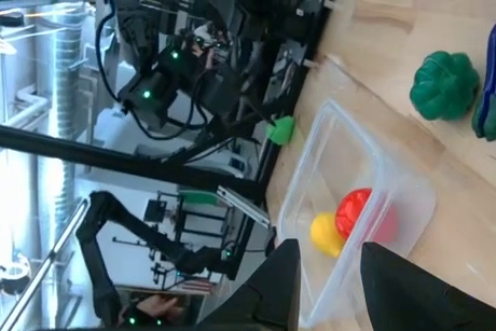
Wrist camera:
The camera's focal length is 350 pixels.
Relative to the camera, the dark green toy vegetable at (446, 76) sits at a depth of 24.1 centimetres.
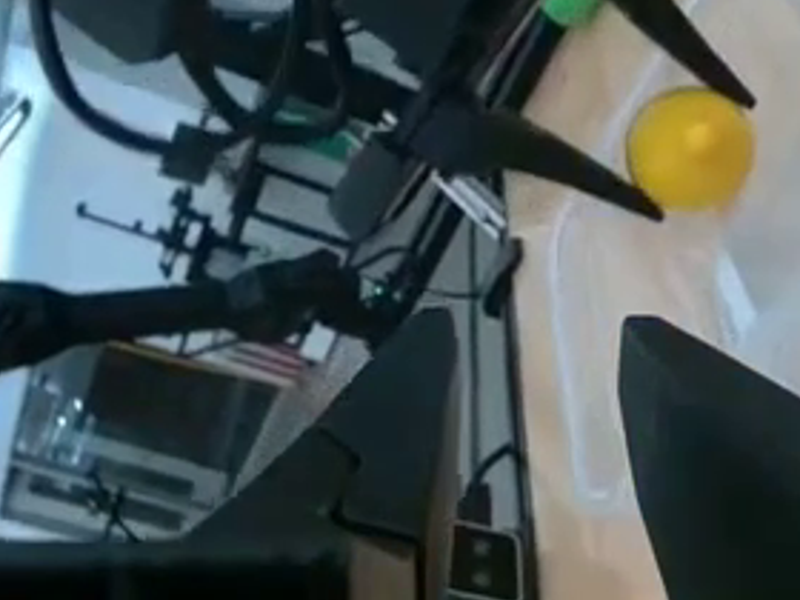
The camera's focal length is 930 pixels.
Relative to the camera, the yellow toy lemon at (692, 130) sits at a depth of 29.8 centimetres.
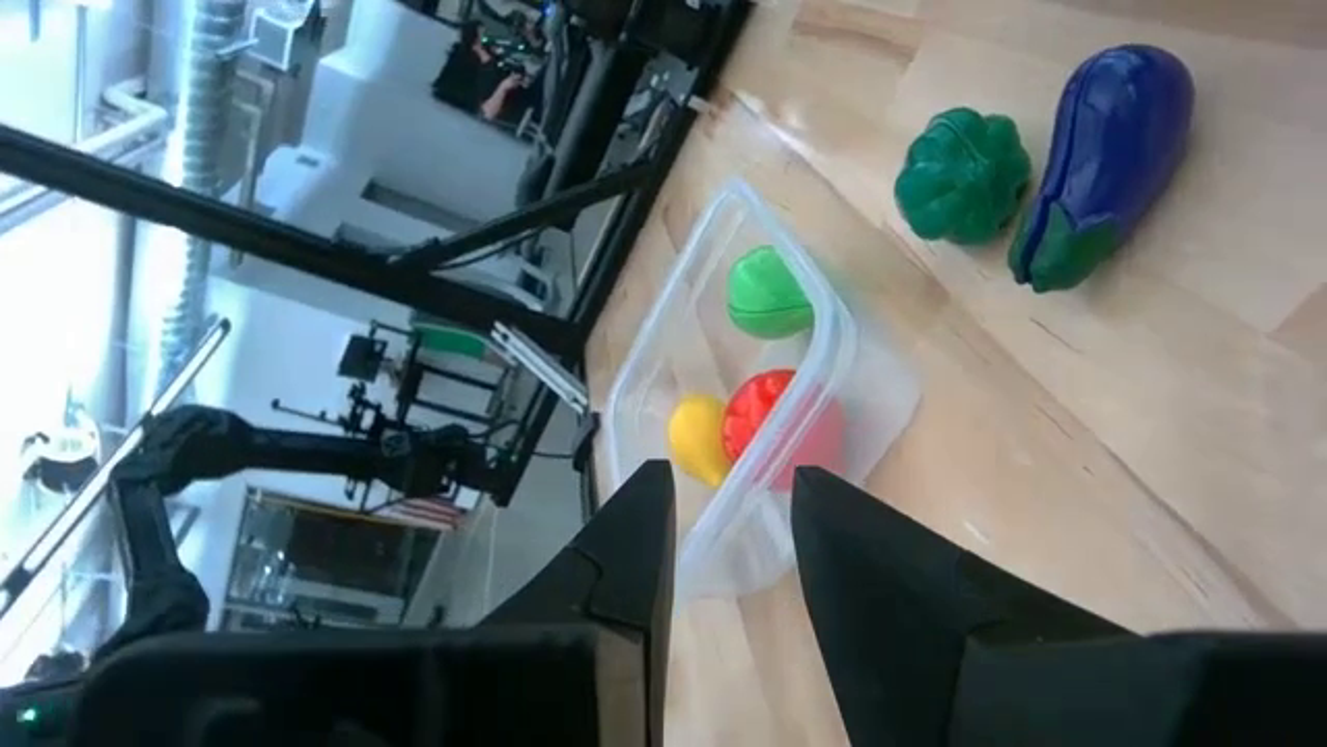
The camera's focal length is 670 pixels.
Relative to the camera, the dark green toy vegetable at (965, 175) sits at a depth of 24.1 centimetres.
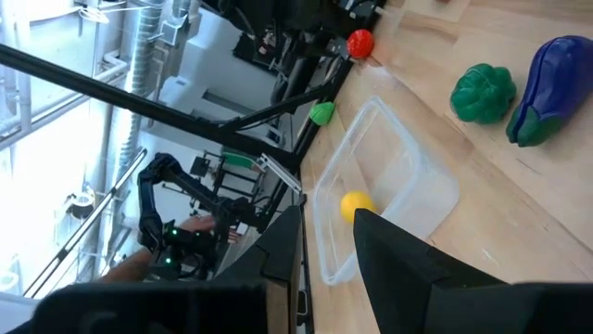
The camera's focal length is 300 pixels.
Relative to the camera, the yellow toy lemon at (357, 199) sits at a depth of 37.8 centimetres.
